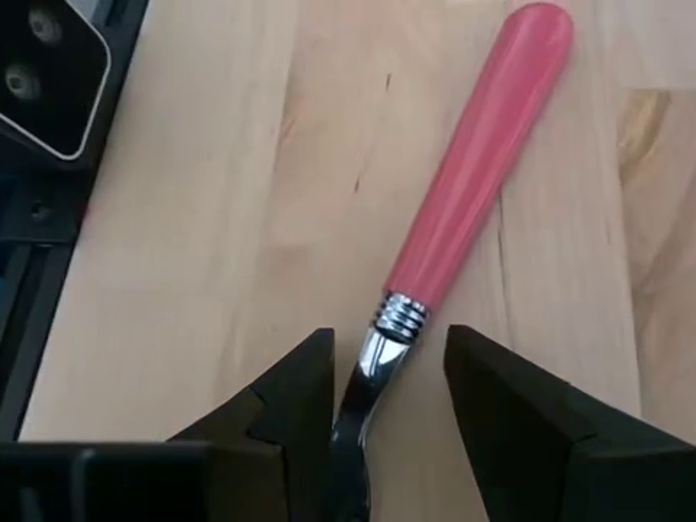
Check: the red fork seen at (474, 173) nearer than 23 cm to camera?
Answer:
yes
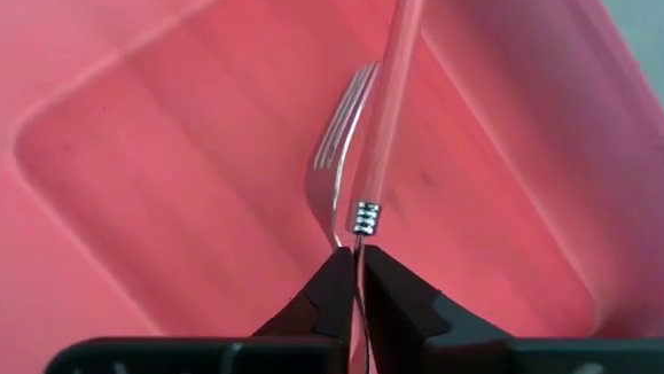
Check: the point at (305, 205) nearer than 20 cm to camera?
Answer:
yes
